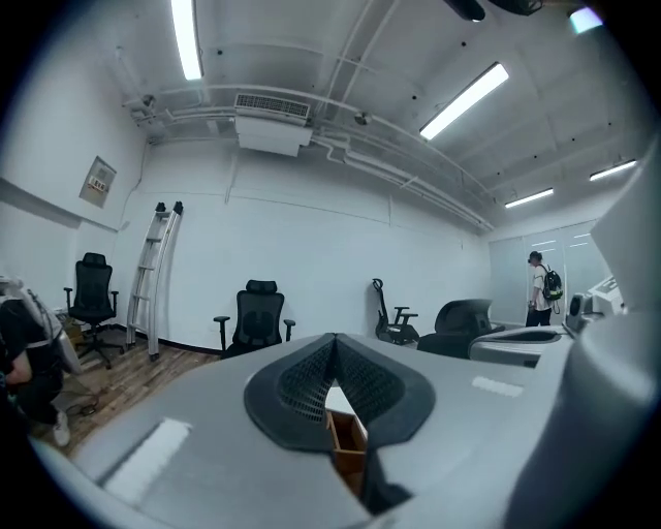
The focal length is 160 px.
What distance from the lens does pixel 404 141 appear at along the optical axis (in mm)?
6384

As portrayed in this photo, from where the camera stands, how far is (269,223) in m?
5.754

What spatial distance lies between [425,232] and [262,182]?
352.46 inches

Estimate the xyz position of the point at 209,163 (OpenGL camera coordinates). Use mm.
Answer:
(-5642, 4501, -4959)

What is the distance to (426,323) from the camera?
7892 mm

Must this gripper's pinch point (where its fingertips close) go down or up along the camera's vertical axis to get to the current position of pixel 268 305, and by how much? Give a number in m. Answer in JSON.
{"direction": "down", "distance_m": 1.108}

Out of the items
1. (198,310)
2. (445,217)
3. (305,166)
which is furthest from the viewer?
(445,217)

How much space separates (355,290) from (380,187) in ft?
18.475

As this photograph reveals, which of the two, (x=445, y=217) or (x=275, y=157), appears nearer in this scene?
(x=275, y=157)

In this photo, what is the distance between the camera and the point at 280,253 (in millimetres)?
5822

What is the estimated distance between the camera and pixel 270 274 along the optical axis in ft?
18.445

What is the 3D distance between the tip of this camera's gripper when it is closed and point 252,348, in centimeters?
444.4

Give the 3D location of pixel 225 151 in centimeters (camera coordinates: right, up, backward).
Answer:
(-508.3, 521.3, -522.1)

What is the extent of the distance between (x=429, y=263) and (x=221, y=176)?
11363 mm

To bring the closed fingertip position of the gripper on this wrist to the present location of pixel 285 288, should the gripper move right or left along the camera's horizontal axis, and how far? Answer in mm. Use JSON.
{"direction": "left", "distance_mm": 2010}

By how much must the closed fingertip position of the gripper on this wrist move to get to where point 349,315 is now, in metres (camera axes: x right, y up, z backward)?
(0.485, -2.051, -6.353)

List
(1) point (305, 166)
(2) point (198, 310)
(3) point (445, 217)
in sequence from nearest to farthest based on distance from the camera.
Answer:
1. (2) point (198, 310)
2. (1) point (305, 166)
3. (3) point (445, 217)

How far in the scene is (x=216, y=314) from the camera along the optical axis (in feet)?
15.786

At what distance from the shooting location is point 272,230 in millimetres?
5784

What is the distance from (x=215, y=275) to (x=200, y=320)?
1.840m

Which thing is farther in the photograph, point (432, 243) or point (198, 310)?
point (432, 243)

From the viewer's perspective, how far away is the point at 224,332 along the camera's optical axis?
305.6 centimetres

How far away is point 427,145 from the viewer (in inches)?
189.76

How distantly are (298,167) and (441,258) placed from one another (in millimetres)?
9607

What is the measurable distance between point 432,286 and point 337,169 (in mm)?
8252

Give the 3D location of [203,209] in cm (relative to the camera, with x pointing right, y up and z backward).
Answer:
(-532.8, 227.5, -489.5)

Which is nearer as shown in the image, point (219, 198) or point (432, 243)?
point (219, 198)
